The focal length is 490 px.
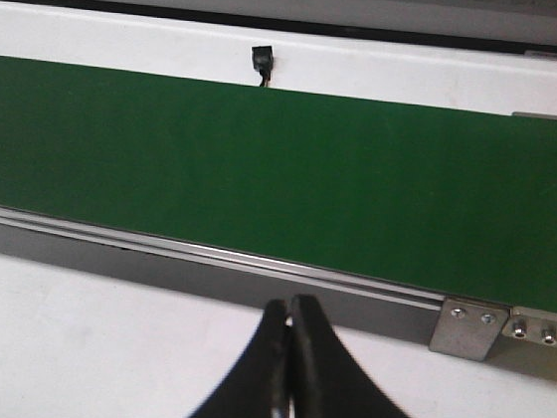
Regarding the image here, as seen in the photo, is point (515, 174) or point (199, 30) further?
point (199, 30)

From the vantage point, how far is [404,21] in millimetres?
498

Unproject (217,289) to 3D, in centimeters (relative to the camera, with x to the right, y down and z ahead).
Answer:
(-4.2, 5.6, 34.2)

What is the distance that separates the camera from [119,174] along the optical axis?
1.115 feet

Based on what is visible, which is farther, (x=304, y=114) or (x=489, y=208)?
(x=304, y=114)

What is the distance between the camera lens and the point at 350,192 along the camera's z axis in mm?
311

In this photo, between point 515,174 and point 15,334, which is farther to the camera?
point 15,334

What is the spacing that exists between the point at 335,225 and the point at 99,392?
7.36 inches

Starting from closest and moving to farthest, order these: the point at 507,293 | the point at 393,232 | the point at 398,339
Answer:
the point at 507,293 → the point at 393,232 → the point at 398,339

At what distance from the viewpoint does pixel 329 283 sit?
0.286 meters

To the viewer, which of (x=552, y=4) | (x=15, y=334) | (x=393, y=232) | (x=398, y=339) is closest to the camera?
(x=393, y=232)

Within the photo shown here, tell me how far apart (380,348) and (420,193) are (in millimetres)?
104

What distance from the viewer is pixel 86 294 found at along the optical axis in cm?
36.8

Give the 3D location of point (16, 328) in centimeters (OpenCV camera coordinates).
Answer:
(-18.6, 8.5, 35.7)

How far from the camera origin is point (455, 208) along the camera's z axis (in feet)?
0.972

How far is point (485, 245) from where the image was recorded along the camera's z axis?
0.915 ft

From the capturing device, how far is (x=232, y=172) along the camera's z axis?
33.1 cm

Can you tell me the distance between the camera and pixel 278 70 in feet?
1.664

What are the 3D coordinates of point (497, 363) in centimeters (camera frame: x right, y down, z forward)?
(13.7, 9.6, 30.6)

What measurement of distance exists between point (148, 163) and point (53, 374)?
154 millimetres

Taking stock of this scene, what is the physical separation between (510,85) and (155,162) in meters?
0.335

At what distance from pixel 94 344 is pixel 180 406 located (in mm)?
78

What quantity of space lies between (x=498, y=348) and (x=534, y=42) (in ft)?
1.049
